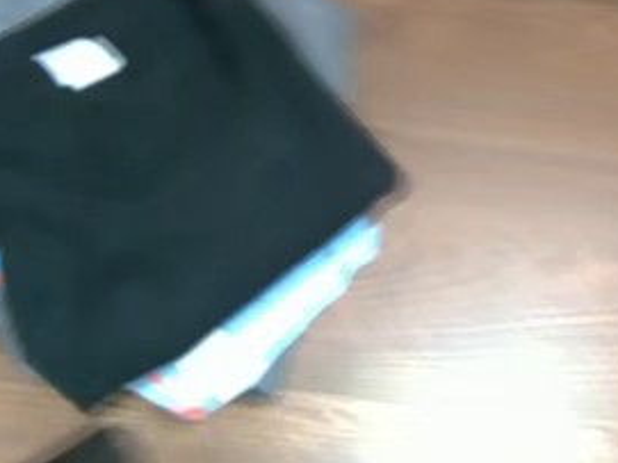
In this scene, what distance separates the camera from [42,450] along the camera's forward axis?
0.514 metres

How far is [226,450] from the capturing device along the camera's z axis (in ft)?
1.679

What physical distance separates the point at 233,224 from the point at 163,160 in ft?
0.169

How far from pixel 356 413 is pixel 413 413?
0.130 ft

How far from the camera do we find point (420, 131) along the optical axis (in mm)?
591

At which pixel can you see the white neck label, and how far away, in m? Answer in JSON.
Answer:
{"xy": [80, 62], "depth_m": 0.426}

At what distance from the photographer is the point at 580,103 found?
60.0 centimetres

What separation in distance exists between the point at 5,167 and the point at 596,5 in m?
0.502

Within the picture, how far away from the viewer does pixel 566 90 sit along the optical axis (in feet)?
1.984

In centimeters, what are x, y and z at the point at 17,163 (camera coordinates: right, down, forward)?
(-14.5, -3.5, 40.3)

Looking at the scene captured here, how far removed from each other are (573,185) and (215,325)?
0.316 m

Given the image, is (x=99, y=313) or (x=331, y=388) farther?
(x=331, y=388)

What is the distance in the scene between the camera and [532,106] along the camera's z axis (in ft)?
1.966

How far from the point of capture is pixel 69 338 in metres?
0.393

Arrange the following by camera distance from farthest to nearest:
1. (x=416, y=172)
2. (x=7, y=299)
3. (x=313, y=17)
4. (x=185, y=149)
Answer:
(x=416, y=172)
(x=313, y=17)
(x=185, y=149)
(x=7, y=299)

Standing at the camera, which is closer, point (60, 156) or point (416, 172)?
point (60, 156)

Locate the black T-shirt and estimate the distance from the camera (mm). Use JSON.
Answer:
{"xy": [135, 165], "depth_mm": 420}

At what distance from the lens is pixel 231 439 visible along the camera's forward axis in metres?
0.514

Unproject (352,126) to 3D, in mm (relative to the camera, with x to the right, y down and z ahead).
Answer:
(28, -64, 451)
